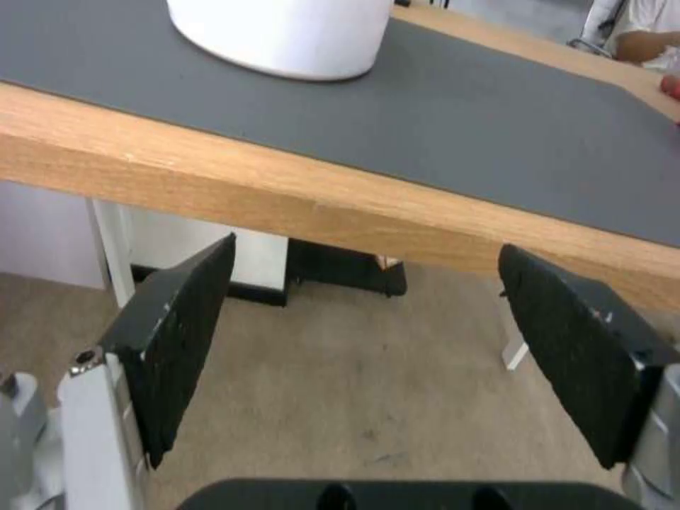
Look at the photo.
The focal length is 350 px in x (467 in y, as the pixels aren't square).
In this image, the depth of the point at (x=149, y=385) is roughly 8 centimeters.
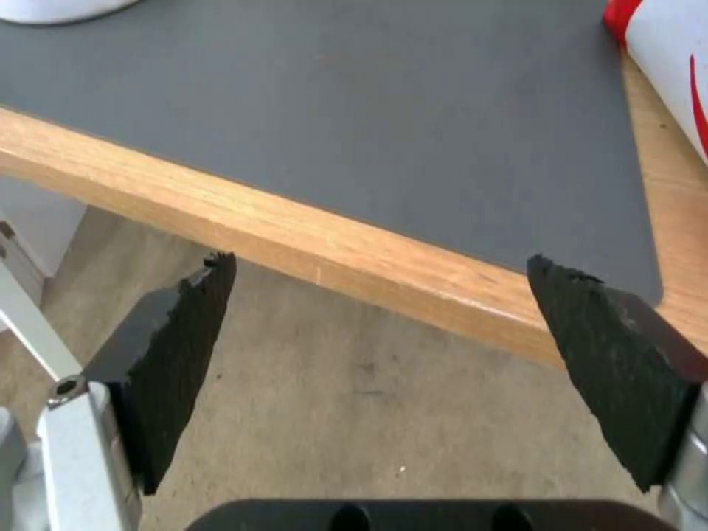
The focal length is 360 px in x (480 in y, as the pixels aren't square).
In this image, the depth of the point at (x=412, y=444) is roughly 92 centimeters.
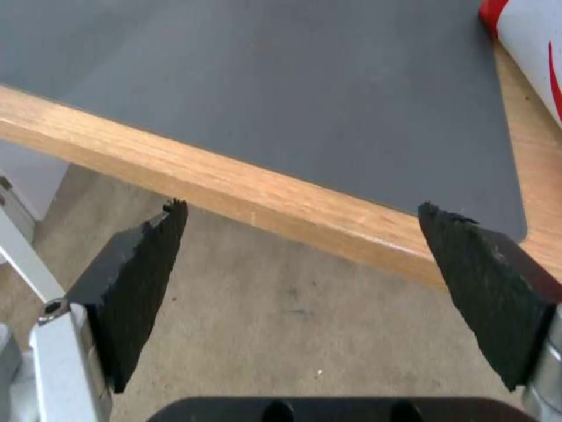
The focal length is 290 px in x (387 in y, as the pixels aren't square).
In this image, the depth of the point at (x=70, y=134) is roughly 28 centimeters.
